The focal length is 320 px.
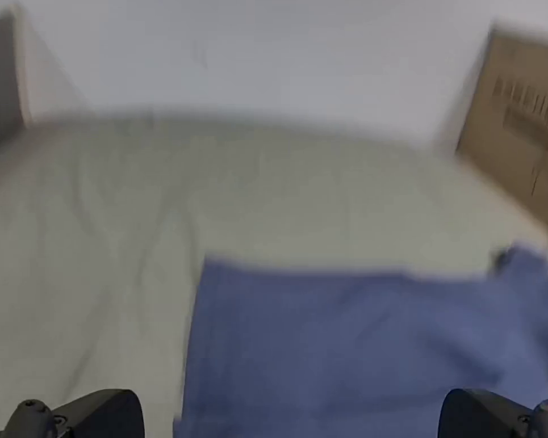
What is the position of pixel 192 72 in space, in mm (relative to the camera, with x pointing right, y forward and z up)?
(-245, 896, 441)

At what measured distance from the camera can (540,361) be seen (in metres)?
0.31

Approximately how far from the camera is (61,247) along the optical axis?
38.9cm

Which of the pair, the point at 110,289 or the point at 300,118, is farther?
the point at 300,118

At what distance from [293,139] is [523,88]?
728 millimetres

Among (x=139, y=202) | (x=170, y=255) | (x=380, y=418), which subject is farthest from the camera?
(x=139, y=202)

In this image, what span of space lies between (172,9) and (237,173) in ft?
1.91

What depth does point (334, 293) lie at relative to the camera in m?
0.38

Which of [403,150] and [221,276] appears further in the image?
[403,150]

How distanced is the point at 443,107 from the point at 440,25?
295 mm

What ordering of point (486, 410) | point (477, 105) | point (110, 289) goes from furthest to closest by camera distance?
point (477, 105) > point (110, 289) > point (486, 410)

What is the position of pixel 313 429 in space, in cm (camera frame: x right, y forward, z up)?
(3.2, 23.6, -18.0)

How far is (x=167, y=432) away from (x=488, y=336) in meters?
0.40

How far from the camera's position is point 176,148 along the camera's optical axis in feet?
2.34

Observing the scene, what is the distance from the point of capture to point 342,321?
13.68 inches

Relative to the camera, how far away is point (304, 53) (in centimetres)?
89.6

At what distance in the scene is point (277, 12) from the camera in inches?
32.28

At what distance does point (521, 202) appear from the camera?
75.1cm

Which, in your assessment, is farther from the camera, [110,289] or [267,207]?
[267,207]

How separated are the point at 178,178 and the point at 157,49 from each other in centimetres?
52.4

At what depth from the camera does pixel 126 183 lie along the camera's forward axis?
551 mm

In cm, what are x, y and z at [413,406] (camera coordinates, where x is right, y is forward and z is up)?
(13.6, 25.9, -18.2)

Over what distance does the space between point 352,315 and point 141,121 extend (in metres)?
0.80
